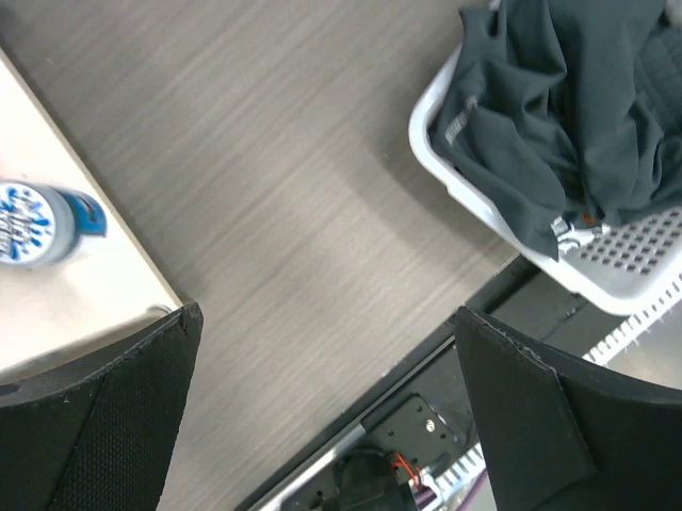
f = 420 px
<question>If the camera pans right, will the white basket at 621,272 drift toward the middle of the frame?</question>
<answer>yes</answer>
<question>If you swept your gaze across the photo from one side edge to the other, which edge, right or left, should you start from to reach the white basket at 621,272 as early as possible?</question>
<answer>right</answer>
